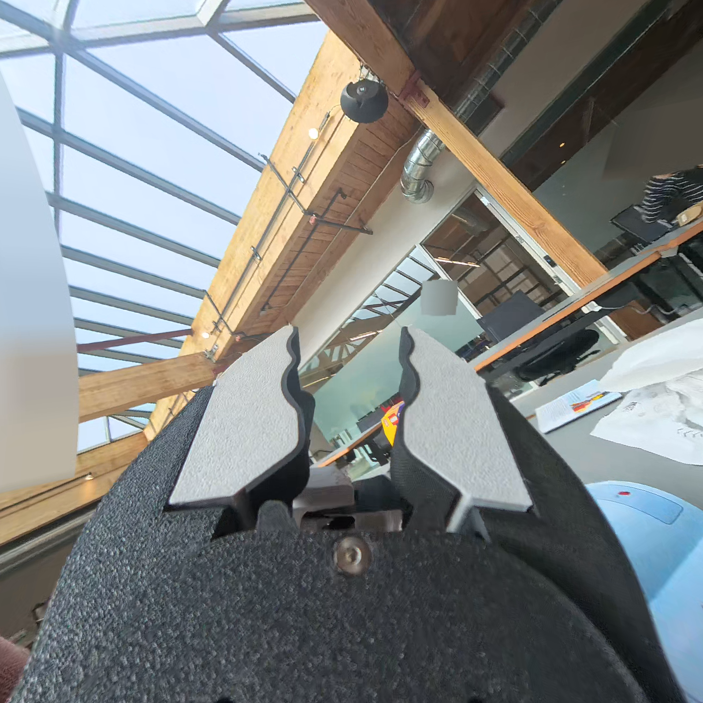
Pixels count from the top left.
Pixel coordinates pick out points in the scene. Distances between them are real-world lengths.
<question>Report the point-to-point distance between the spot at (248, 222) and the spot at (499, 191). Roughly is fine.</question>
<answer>about 3.1 m</answer>
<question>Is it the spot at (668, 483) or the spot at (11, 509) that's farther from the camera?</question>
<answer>the spot at (11, 509)</answer>
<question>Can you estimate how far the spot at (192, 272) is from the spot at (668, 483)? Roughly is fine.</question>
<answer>about 5.7 m</answer>
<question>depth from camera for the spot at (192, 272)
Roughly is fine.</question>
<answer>about 4.9 m</answer>
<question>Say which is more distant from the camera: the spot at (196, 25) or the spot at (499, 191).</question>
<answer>the spot at (196, 25)</answer>
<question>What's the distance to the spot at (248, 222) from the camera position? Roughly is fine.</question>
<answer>about 4.0 m</answer>
